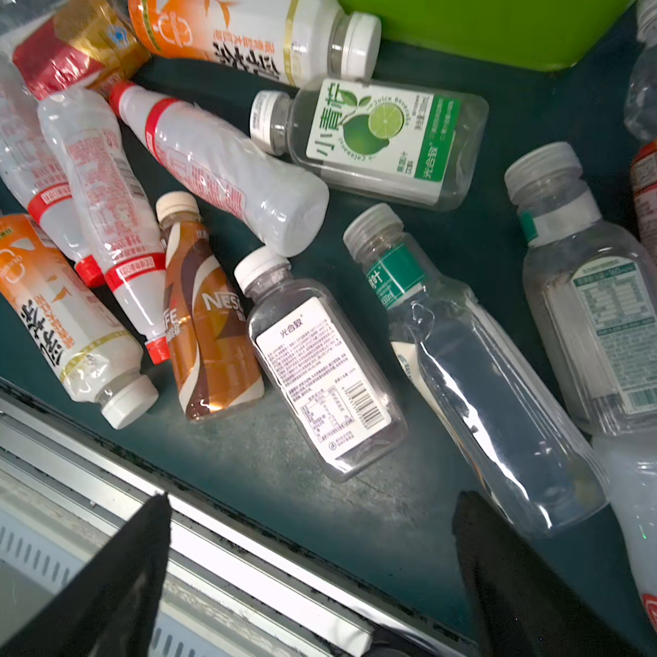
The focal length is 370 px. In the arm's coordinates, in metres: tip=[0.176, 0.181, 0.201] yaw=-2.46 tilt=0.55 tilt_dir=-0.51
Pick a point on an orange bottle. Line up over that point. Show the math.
Orange bottle: pixel (213, 357)
Where the gripper would land: (353, 395)
Gap right in the image ≈ -0.092 m
Gap up in the image ≈ 0.023 m
Image right, in the arm's axes = (cos(yaw), sin(yaw)) = (cos(-2.46), sin(-2.46)) = (-0.777, -0.630)
Image up, in the arm's axes = (-sin(yaw), cos(yaw)) = (0.630, -0.777)
Move = gap right · image right + gap up · image up = -0.092 · (-0.777, -0.630) + 0.023 · (0.630, -0.777) = (0.086, 0.040) m
New position = tip + move = (0.176, 0.181) + (0.086, 0.040) = (0.262, 0.221) m
Length of the move = √(0.086² + 0.040²) = 0.095 m
Lined up before moving (within 0.02 m)? 0.095 ≥ 0.02, so no
